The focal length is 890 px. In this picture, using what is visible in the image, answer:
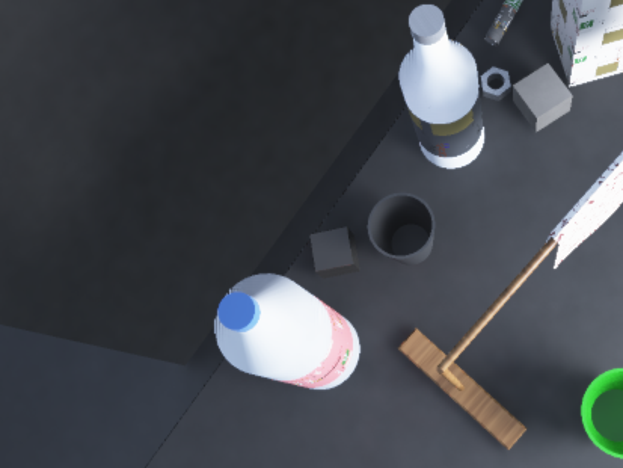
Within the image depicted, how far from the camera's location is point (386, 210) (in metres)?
0.953

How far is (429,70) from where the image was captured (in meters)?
0.798

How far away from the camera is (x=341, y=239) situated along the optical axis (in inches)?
38.58

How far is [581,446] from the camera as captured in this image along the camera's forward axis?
0.916 m

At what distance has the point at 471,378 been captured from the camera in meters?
0.947

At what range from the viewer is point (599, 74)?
38.88 inches

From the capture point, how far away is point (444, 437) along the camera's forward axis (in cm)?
95.0

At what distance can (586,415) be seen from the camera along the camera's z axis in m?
0.850

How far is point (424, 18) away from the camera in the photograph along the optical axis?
0.738 metres
